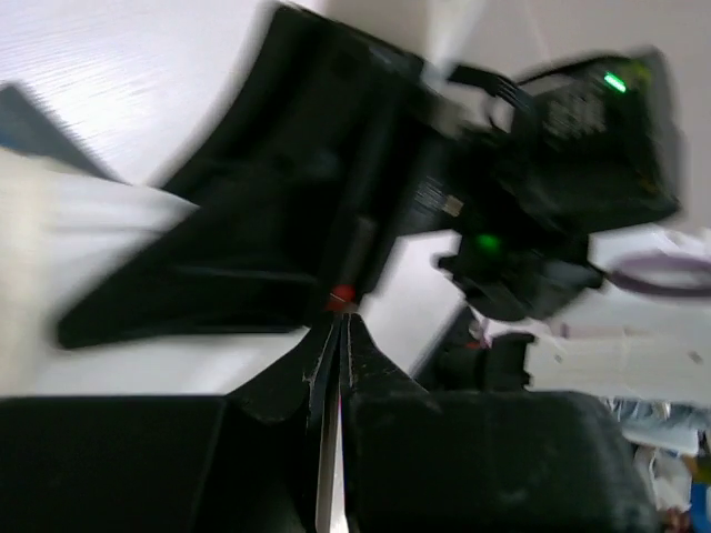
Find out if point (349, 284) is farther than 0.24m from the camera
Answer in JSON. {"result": false}
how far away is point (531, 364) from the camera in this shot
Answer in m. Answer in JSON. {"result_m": 0.476}
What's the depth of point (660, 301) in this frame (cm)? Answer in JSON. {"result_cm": 23.8}
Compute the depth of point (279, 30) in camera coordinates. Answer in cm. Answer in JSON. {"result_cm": 14.5}
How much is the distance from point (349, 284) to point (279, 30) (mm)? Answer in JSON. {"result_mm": 91}
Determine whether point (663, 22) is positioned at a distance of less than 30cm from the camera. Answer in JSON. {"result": false}
